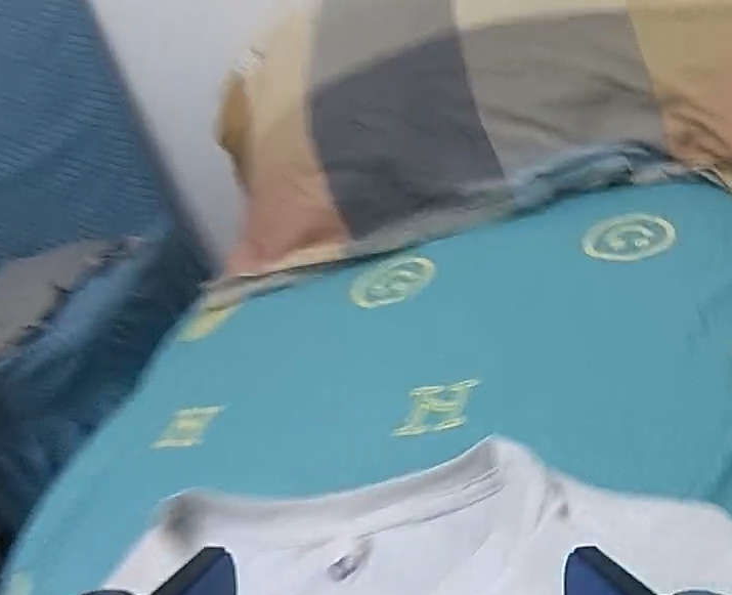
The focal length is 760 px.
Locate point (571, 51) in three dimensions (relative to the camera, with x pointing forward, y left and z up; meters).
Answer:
(0.701, -0.198, 0.245)

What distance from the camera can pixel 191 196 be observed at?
3.962 ft

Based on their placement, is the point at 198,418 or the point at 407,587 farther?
the point at 198,418

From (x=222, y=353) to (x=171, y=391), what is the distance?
5.6cm

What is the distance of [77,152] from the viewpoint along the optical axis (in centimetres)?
113.6

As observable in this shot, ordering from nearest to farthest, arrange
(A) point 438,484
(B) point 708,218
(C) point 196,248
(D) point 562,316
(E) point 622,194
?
(A) point 438,484
(D) point 562,316
(B) point 708,218
(E) point 622,194
(C) point 196,248

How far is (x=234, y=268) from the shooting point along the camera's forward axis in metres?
0.813

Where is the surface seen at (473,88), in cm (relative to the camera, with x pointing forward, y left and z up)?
(72.5, -10.3, 20.7)

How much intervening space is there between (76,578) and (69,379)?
46.2 centimetres

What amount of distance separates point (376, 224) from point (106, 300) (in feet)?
1.283

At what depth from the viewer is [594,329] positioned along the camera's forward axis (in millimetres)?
477

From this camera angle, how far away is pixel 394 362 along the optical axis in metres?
0.530

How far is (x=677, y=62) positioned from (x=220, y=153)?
713mm

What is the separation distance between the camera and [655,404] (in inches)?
15.36

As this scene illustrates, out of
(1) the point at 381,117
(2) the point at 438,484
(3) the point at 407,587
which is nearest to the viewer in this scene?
(3) the point at 407,587

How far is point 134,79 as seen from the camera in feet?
3.710

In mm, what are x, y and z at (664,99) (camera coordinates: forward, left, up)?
(660, -277, 192)

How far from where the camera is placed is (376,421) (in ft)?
1.559

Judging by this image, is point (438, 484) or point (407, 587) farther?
point (438, 484)

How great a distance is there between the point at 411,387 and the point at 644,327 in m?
0.156

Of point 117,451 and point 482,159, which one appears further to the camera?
point 482,159

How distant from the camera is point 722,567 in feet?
0.786

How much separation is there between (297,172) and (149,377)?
26.1 centimetres
